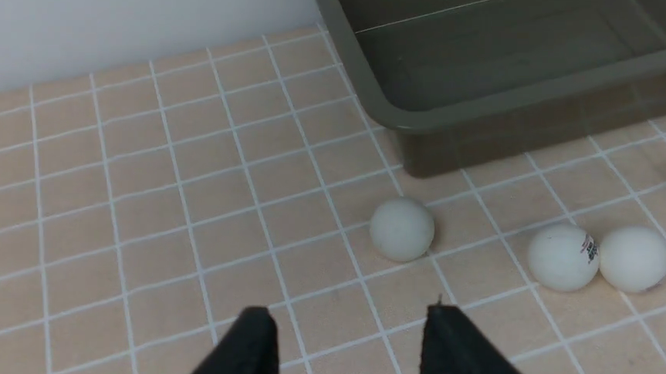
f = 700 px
<question>Checking: how far is the spot at x=282, y=200 from my camera right now, in centimetres?</question>
<answer>47.8 cm</answer>
<question>Estimate the camera's range to the spot at x=599, y=320. (Unit: centimetres)</question>
<answer>41.0 cm</answer>
<question>What's the spatial distance between the spot at x=282, y=200 and the spot at x=156, y=332, in centimetres?</question>
<answer>12.1 cm</answer>
<question>Not the pixel distance, the real one: how far is the spot at x=98, y=222 from the spot at x=599, y=320, in centimetres?</question>
<answer>32.6 cm</answer>
